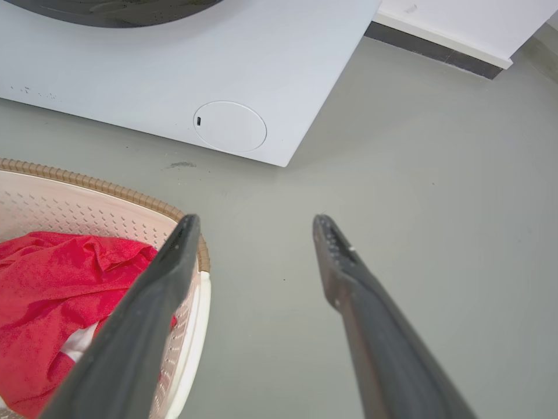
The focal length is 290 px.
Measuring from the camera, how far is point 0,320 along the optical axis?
249 mm

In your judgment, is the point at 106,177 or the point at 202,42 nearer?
the point at 202,42

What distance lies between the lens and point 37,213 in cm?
30.8

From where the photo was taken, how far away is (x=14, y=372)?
0.242m

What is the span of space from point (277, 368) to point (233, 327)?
0.084m

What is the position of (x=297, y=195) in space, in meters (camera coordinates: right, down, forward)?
(0.035, -0.027, 0.568)

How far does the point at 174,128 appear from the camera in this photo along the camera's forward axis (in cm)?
44.8

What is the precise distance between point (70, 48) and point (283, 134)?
1.012ft

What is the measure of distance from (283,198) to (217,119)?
20.0 cm

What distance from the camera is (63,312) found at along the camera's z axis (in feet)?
0.917

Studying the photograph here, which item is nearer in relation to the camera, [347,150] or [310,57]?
[310,57]

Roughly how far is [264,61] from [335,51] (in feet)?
0.272

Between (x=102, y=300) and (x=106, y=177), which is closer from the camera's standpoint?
(x=102, y=300)

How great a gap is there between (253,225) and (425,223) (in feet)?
1.248

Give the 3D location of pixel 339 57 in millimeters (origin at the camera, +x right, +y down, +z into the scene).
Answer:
(70, -177, 337)

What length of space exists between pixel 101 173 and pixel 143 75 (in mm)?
192

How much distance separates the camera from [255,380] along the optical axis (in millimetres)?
389

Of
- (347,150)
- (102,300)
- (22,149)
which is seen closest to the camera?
(102,300)

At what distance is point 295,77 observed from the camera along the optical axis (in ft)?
1.186

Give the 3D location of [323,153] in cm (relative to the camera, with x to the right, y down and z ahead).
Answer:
(9.6, -12.5, 64.6)

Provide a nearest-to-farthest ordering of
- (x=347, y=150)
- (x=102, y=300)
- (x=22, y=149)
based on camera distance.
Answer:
(x=102, y=300)
(x=22, y=149)
(x=347, y=150)

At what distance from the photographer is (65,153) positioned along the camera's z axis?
448 millimetres

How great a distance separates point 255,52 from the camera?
0.332 m
